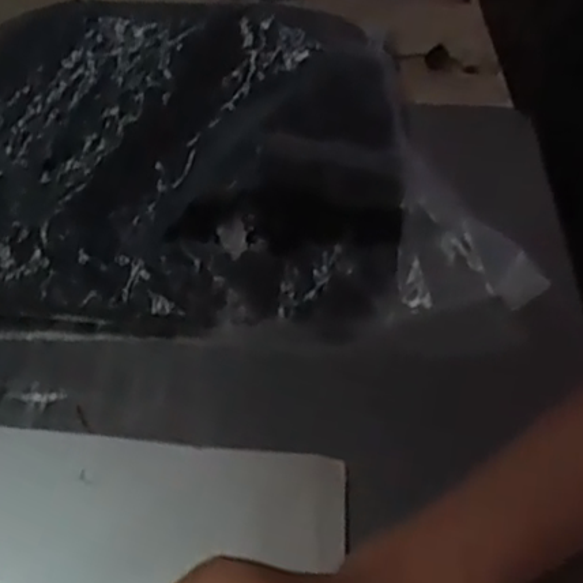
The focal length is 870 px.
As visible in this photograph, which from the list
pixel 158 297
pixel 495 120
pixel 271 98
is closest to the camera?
pixel 158 297

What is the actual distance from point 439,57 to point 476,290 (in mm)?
241

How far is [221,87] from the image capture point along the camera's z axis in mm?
519

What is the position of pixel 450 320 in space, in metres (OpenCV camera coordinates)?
(0.077, 0.013, 0.442)

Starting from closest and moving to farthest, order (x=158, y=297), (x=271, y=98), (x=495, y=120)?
1. (x=158, y=297)
2. (x=271, y=98)
3. (x=495, y=120)

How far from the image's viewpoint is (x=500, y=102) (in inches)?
23.12

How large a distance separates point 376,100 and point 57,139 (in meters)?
0.192

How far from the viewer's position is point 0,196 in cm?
45.2

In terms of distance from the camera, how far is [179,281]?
434mm

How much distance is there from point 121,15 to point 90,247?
182 mm

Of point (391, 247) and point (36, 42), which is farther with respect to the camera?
point (36, 42)

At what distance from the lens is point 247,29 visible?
21.25 inches

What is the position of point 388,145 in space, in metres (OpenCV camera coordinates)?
(0.055, -0.082, 0.490)

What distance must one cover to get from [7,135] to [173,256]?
0.417ft

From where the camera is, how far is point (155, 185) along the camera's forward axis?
47.4 cm

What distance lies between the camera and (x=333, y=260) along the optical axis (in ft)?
1.427

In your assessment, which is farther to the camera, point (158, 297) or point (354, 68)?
point (354, 68)

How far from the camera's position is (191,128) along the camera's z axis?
1.644 feet

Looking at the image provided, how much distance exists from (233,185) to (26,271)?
0.376 ft

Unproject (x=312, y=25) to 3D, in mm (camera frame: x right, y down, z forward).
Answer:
(14, -171, 548)

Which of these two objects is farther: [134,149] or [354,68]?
[354,68]

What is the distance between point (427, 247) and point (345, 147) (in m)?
0.070

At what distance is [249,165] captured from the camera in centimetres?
43.8
